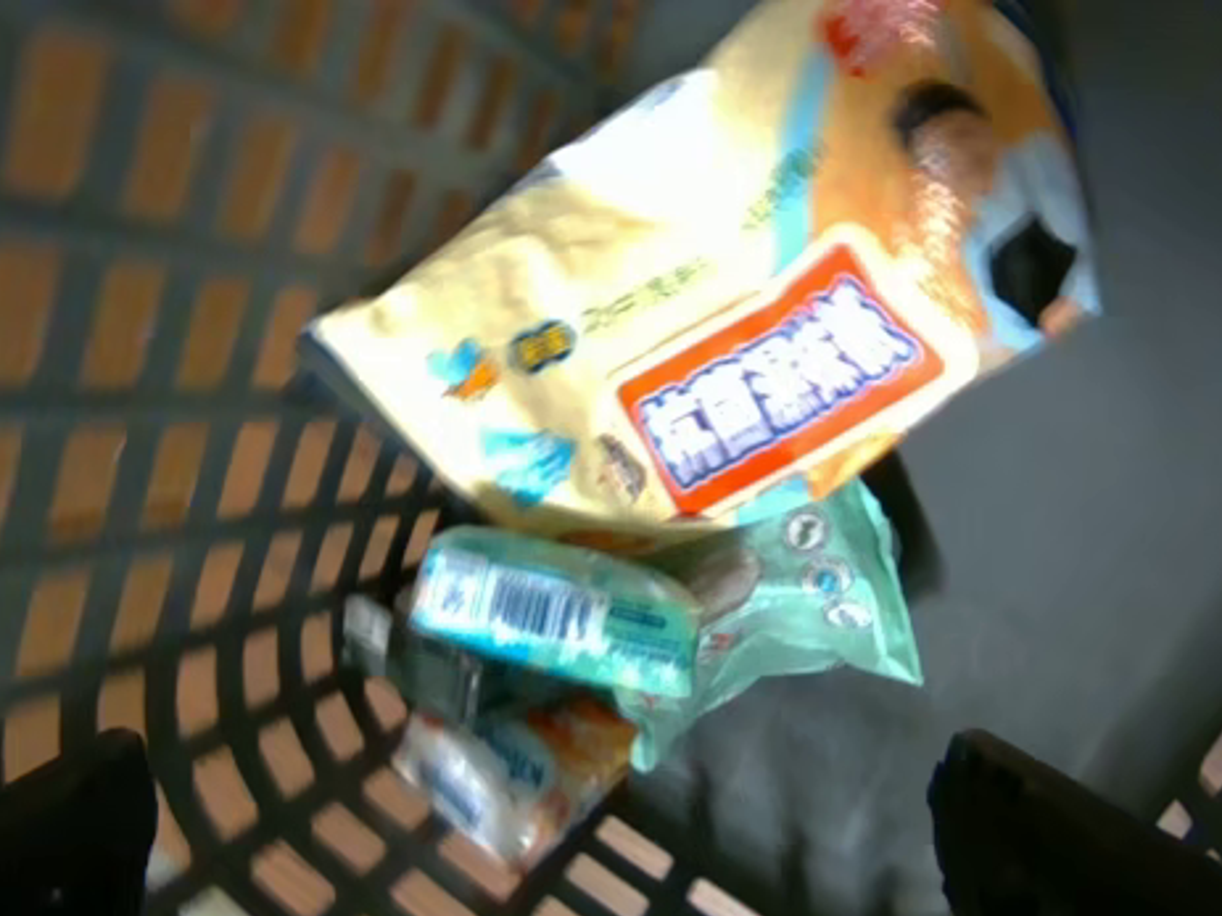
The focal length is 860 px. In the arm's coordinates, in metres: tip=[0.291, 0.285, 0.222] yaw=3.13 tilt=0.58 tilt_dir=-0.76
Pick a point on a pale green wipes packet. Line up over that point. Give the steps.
Pale green wipes packet: at (787, 579)
Spot straight below the gripper: (783, 558)
Gap right in the picture ≈ 0.000 m
Gap up in the picture ≈ -0.007 m
Picture right, in the arm's axes = (cos(yaw), sin(yaw)) = (cos(3.13), sin(3.13)) = (-1.000, 0.012)
Picture up, in the arm's axes = (-sin(yaw), cos(yaw)) = (-0.012, -1.000)
Move = gap right * picture right + gap up * picture up = 0.000 * (-1.000, 0.012) + (-0.007) * (-0.012, -1.000) = (0.000, 0.007) m
Target = tip + move = (0.291, 0.285) + (0.000, 0.007) = (0.291, 0.292) m
Length of the move = sqrt(0.000^2 + 0.007^2) = 0.007 m
Lined up before the move (within 0.02 m)? 0.007 < 0.02, so yes
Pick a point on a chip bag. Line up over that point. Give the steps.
Chip bag: at (795, 249)
Spot straight below the gripper: (783, 558)
Gap right in the picture ≈ 0.004 m
Gap up in the picture ≈ 0.083 m
Picture right, in the arm's axes = (cos(yaw), sin(yaw)) = (cos(3.13), sin(3.13)) = (-1.000, 0.012)
Picture up, in the arm's axes = (-sin(yaw), cos(yaw)) = (-0.012, -1.000)
Move = gap right * picture right + gap up * picture up = 0.004 * (-1.000, 0.012) + 0.083 * (-0.012, -1.000) = (-0.005, -0.083) m
Target = tip + move = (0.291, 0.285) + (-0.005, -0.083) = (0.286, 0.202) m
Length of the move = sqrt((-0.005)^2 + (-0.083)^2) = 0.083 m
Lined up before the move (within 0.02 m)? 0.083 >= 0.02, so no
